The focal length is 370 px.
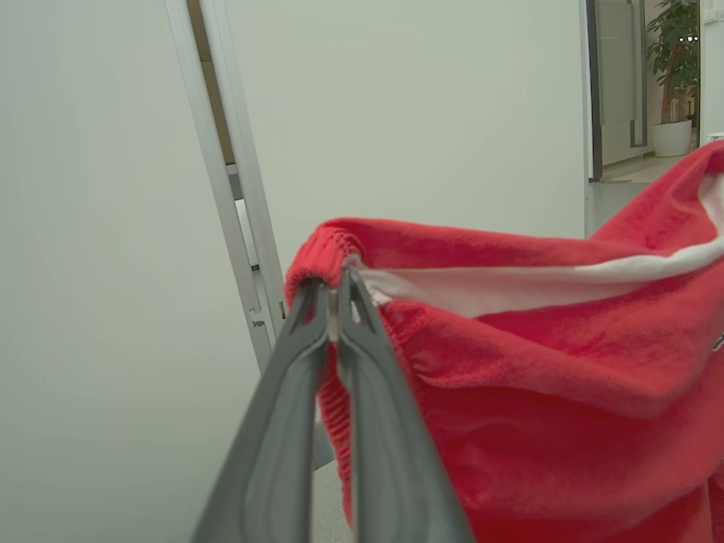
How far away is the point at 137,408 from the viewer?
57.5 cm

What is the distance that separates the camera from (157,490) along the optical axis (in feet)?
2.010

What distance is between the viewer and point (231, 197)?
23.56 inches

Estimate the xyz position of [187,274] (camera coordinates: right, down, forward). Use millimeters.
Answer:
(-289, 6, 583)

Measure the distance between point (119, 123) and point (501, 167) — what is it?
794 millimetres

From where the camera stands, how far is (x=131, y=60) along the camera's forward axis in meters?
0.490

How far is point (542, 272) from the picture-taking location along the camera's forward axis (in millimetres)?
134

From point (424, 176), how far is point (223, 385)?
575mm

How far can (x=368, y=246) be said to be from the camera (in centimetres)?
11.1

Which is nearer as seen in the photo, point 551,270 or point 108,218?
point 551,270

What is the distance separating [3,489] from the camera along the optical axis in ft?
1.600

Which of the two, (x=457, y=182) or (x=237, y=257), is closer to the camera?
(x=237, y=257)

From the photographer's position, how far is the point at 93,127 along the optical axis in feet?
1.573

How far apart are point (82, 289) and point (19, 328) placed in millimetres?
98

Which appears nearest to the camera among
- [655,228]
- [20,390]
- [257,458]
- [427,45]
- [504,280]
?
[257,458]

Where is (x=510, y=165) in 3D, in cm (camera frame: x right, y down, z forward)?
(35.5, -25.6, 91.8)

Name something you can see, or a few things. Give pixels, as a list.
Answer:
- open doorway [618,84]
- leafy plant [671,68]

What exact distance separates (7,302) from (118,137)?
0.285 meters
